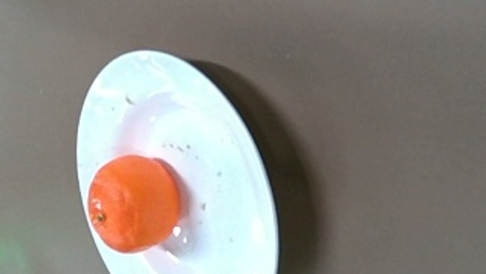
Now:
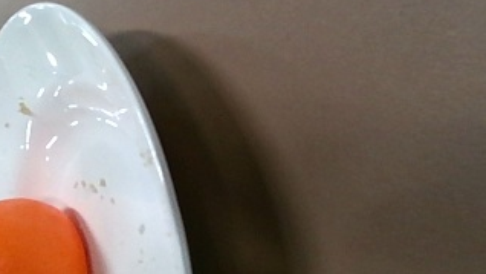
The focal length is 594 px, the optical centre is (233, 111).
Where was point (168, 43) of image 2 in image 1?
[236, 76]
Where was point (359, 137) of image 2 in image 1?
[349, 141]
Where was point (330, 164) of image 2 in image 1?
[335, 151]
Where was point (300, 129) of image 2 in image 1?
[319, 134]
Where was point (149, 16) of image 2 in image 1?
[221, 57]
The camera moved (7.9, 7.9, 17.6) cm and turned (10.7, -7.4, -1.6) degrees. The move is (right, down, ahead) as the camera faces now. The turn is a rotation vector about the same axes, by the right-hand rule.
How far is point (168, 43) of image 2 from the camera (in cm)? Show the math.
Same point in image 1: (236, 76)
Lens distortion: small
Without the rotation = (236, 76) rotated by (-10.7, 7.4, 1.6) degrees = (313, 189)
Disparity in y = 189 - 43 = 146 px
Pixels from centre = 189 - 111 = 78 px
Depth = (focal length · move down - pixels from centre · move ahead) / disparity = (594 · 7.9 - 78 · 17.6) / 146 = (4692.6 - 1372.8) / 146 = 3319.8 / 146 = 22.7 cm
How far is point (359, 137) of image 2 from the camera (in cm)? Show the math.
Same point in image 1: (349, 141)
Lens distortion: small
Without the rotation = (349, 141) rotated by (-10.7, 7.4, 1.6) degrees = (433, 262)
Disparity in y = 262 - 137 = 125 px
Pixels from centre = 262 - 111 = 151 px
Depth = (focal length · move down - pixels from centre · move ahead) / disparity = (594 · 7.9 - 151 · 17.6) / 125 = (4692.6 - 2657.6) / 125 = 2035 / 125 = 16.3 cm
